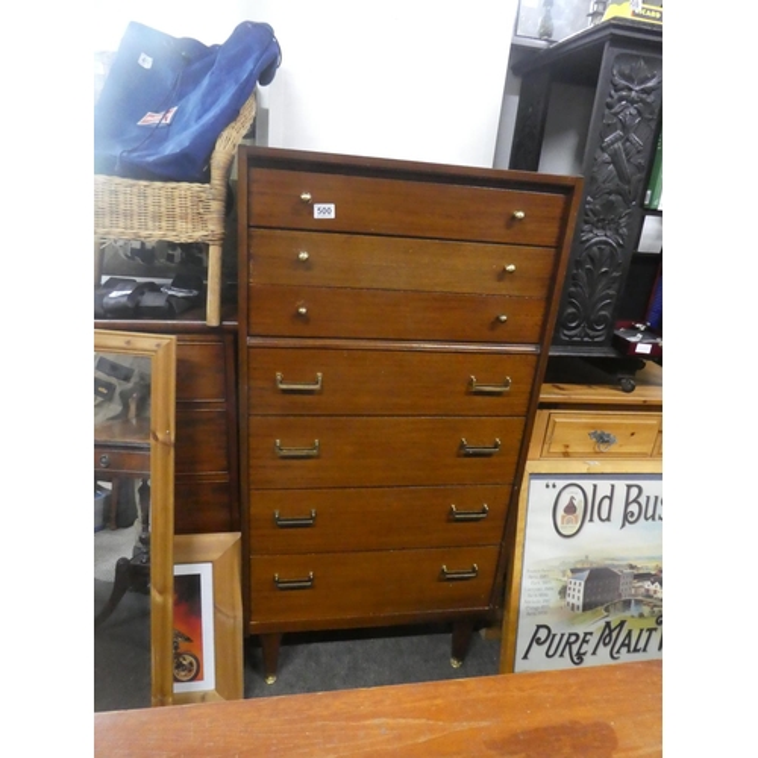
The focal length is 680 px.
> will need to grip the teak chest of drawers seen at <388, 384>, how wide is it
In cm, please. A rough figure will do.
71 cm
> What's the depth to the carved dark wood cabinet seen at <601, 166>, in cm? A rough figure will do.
165 cm
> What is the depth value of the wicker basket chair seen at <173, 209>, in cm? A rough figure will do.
150 cm
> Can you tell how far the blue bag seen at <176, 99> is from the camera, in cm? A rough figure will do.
161 cm
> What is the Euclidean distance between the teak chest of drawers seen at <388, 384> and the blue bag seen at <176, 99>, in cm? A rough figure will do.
84 cm
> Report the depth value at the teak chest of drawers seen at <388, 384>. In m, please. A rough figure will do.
1.64 m
